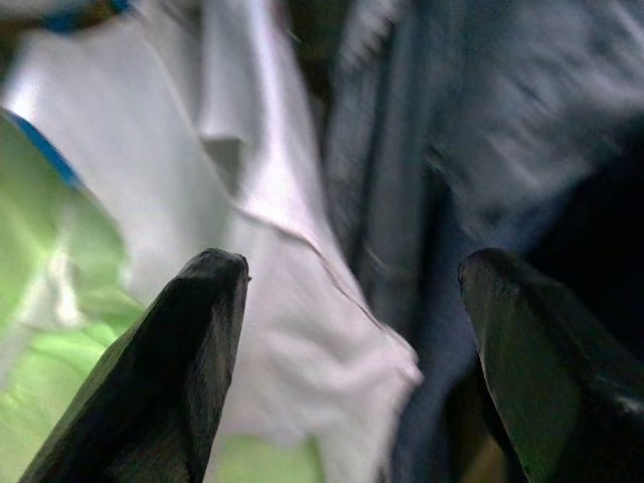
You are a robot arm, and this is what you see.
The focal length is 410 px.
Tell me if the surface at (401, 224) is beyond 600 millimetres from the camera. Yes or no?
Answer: No
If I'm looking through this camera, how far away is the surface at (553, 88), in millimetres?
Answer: Approximately 161 millimetres
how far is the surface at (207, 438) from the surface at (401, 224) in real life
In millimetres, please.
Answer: Approximately 253 millimetres
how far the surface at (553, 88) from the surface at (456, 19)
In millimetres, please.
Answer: Approximately 83 millimetres
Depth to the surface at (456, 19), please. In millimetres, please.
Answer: Approximately 217 millimetres
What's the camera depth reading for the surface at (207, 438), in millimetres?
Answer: Approximately 78 millimetres
